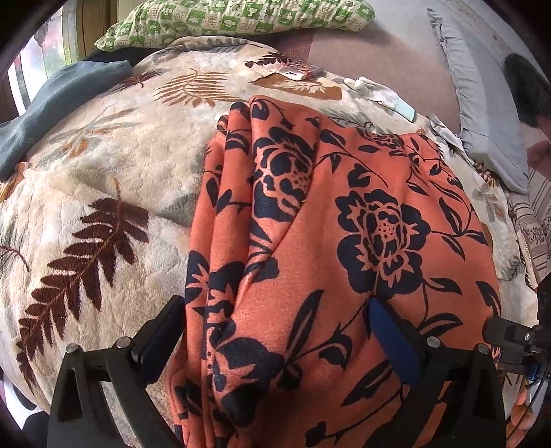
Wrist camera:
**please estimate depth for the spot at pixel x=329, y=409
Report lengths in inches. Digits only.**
2.6

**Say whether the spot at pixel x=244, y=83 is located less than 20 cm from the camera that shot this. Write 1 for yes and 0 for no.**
0

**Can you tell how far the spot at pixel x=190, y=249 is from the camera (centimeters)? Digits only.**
9.8

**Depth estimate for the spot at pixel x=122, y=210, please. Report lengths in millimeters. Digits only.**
121

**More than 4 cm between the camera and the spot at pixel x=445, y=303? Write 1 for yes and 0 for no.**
1

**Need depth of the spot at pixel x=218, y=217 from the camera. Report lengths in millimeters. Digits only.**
98

